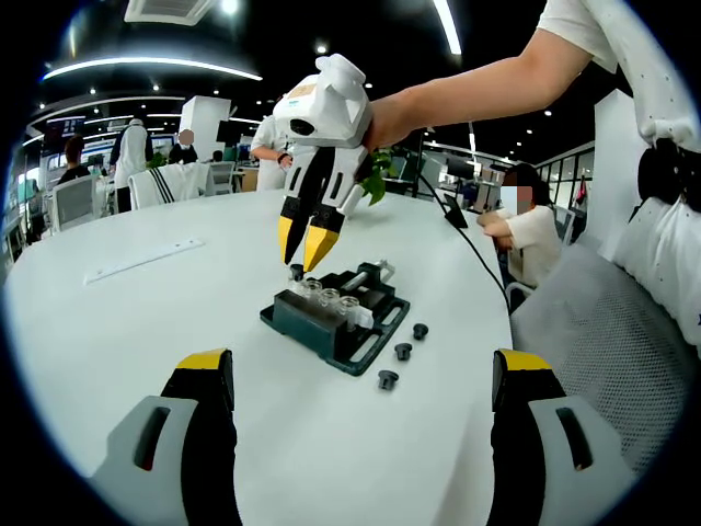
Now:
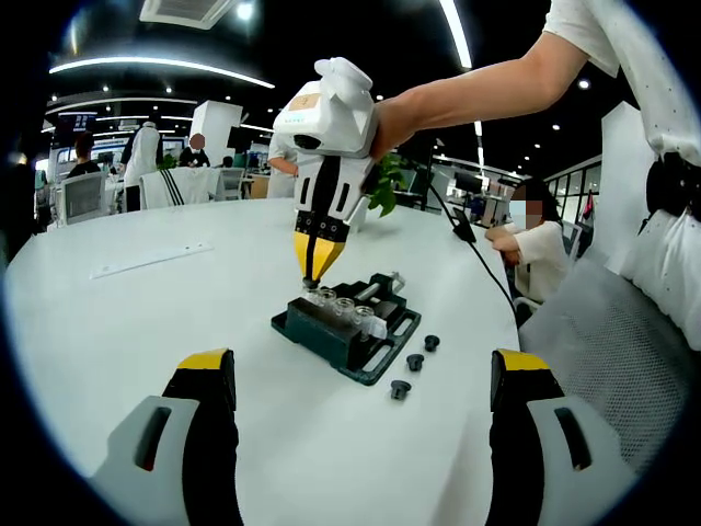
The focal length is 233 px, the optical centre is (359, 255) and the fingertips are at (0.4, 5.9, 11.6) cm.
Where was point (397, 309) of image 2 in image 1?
[384, 298]
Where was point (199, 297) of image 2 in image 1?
[190, 295]
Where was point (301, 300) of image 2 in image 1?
[288, 292]
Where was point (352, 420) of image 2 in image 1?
[340, 411]
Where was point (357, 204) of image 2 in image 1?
[350, 192]
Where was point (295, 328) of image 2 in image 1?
[282, 320]
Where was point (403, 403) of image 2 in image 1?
[391, 393]
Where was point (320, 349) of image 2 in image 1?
[307, 340]
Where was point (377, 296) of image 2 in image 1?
[365, 285]
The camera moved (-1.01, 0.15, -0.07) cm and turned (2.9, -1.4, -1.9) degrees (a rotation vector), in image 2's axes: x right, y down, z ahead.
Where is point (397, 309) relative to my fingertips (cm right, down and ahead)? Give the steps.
In image 1: (384, 298)
Lens distortion: small
With the camera's turn undone = (384, 298) rotated by (-2.9, 1.4, 1.9) degrees = (388, 311)
Shift in x = 388 − 397 = -9 px, too small to triangulate
Depth by eye ≈ 29.1 cm
Right of the camera ≈ 4.8 cm
Down from the camera ≈ 7.0 cm
From the fingertips = (right, down, depth) − fingertips = (4.8, 7.0, 29.1) − (0.4, 5.9, 11.6) = (4.4, 1.1, 17.5) cm
Between the fingers? no
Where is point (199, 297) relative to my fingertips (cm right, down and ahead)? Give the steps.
In image 1: (190, 295)
Lens distortion: too large to triangulate
Depth by eye ≈ 26.1 cm
Right of the camera ≈ -21.9 cm
Down from the camera ≈ 5.8 cm
From the fingertips = (right, down, depth) − fingertips = (-21.9, 5.8, 26.1) − (0.4, 5.9, 11.6) = (-22.3, -0.1, 14.5) cm
Between the fingers? no
